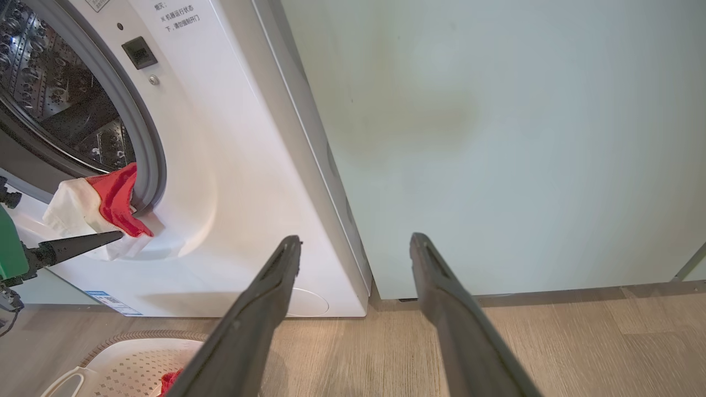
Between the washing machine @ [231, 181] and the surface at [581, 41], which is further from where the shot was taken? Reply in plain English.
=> Out of the surface at [581, 41] and the washing machine @ [231, 181], the one further from the camera is the washing machine @ [231, 181].
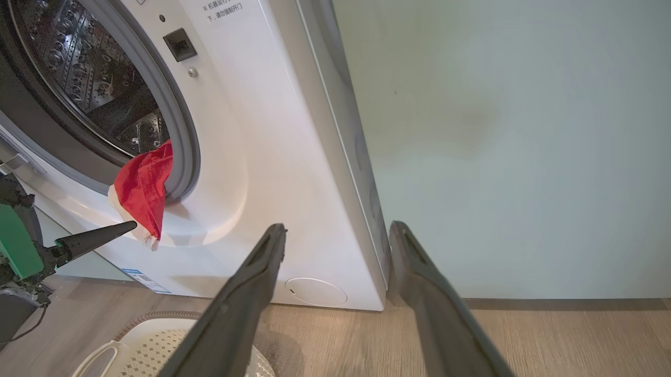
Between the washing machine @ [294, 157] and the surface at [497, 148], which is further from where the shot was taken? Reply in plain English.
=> Out of the surface at [497, 148] and the washing machine @ [294, 157], the one further from the camera is the washing machine @ [294, 157].
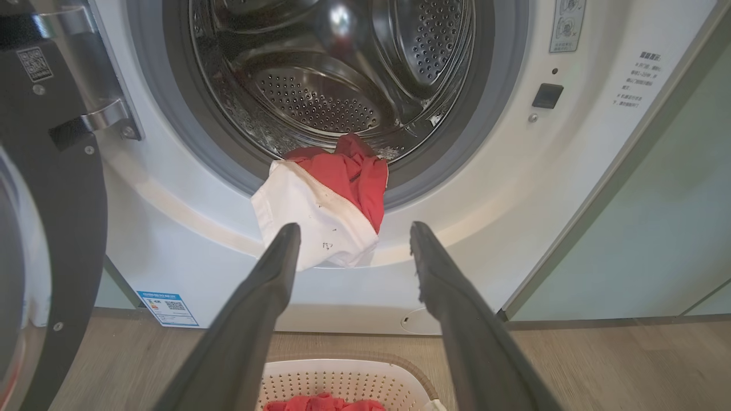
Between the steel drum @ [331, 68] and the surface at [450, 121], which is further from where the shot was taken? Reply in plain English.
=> Out of the surface at [450, 121] and the steel drum @ [331, 68], the one further from the camera is the steel drum @ [331, 68].
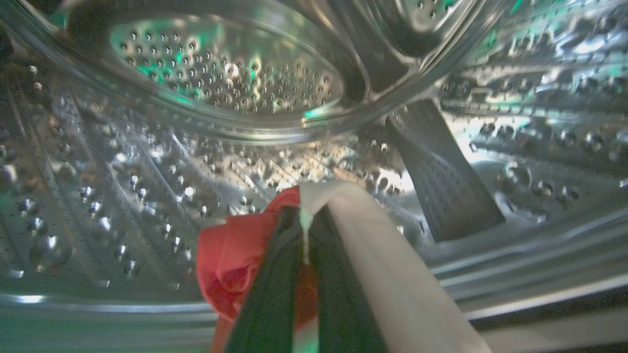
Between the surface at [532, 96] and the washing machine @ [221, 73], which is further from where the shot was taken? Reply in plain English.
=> Out of the washing machine @ [221, 73] and the surface at [532, 96], the one further from the camera is the washing machine @ [221, 73].
